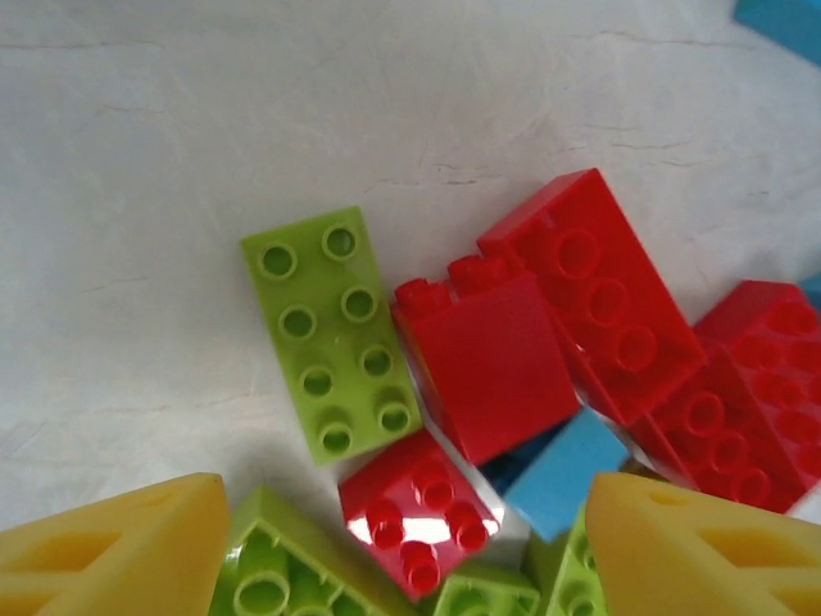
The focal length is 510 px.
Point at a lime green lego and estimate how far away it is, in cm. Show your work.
Location: (314, 275)
Edge pixels: (299, 223), (367, 449)
Span in pixels = sqrt((367 - 299)**2 + (449 - 223)**2) = 236 px
Actual span ~ 6.2 cm
Distance from the camera = focal length * actual span / span in pixels = 510 * 6.2 / 236 = 13.4 cm
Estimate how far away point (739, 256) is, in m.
0.17
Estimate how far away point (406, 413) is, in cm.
13.4
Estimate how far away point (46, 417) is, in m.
0.13
